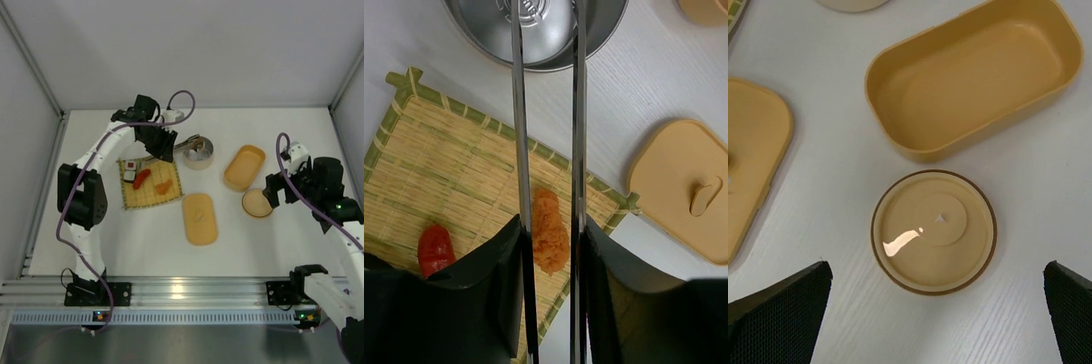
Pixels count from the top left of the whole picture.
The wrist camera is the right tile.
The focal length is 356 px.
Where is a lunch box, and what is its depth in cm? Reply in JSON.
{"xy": [971, 81], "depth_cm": 34.1}
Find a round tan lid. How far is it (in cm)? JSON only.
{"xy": [933, 231], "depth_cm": 31.2}
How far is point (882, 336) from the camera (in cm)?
31.0
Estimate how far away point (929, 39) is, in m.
0.320
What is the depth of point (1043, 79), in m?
0.341
